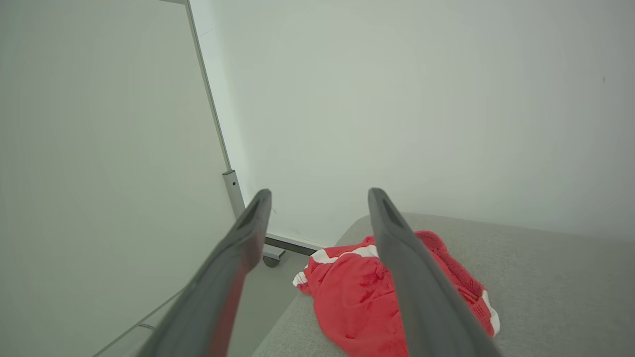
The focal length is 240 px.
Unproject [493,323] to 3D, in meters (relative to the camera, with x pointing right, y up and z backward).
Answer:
(0.191, -0.145, -0.250)

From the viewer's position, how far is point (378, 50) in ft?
1.871

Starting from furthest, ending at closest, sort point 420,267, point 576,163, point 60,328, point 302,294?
point 60,328
point 576,163
point 302,294
point 420,267

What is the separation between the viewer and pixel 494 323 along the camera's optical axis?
25.0 centimetres

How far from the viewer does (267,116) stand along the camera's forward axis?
797 millimetres

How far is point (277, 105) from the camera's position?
76.4 centimetres

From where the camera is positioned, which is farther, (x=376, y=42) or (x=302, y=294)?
(x=376, y=42)

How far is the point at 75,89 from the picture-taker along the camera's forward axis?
19.76 inches

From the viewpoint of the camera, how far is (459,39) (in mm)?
486

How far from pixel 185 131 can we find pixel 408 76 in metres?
0.658

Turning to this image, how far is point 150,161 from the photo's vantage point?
0.663 meters

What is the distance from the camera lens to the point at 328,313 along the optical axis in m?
0.304

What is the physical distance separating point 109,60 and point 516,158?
959 mm

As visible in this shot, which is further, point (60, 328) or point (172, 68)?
point (172, 68)

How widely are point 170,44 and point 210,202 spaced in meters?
0.498

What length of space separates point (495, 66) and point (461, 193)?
0.283m

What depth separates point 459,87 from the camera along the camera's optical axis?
1.687 feet

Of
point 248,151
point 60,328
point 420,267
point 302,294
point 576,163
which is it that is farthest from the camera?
point 248,151

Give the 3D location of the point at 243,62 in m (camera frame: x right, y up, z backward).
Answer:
(-0.240, 0.415, -0.775)

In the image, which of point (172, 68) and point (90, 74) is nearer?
point (90, 74)

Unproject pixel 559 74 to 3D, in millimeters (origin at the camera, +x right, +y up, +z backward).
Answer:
(457, 219, -426)

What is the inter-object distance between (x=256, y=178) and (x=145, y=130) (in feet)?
1.256

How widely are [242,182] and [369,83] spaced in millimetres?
612
